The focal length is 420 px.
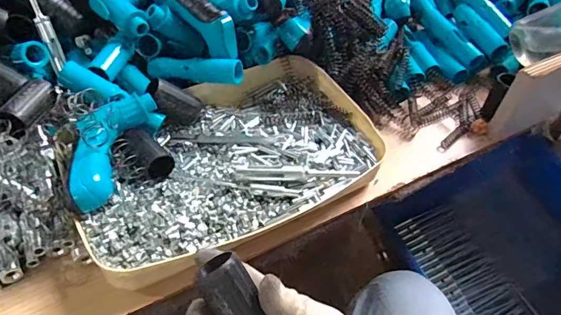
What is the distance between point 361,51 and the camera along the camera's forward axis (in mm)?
565

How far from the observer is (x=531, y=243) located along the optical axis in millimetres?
730

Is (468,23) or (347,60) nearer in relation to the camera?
(347,60)

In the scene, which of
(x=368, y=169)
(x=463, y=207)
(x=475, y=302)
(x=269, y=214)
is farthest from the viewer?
(x=463, y=207)

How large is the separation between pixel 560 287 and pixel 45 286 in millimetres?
769

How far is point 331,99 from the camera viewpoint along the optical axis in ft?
1.77

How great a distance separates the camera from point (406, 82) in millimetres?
584

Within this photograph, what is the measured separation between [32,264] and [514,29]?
0.68m

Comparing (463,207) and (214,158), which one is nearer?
(214,158)

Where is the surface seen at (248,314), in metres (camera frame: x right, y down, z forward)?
(-0.021, 0.104, 0.277)

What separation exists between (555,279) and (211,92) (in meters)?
0.65

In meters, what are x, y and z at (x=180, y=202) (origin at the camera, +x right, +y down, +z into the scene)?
(-0.098, 0.044, 0.409)

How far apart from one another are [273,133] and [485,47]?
1.188 feet

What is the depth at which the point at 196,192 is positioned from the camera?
1.385 ft

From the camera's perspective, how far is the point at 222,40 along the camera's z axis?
502mm

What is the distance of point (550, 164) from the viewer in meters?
0.69

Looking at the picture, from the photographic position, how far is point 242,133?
0.50 metres

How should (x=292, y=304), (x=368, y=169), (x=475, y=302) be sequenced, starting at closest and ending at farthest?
(x=292, y=304)
(x=368, y=169)
(x=475, y=302)

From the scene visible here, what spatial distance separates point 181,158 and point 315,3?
267 mm

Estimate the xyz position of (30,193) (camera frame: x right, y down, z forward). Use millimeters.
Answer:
(-241, 35, 403)

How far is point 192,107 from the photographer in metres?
0.49

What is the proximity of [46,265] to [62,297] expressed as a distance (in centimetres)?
3.9

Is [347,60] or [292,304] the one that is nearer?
[292,304]
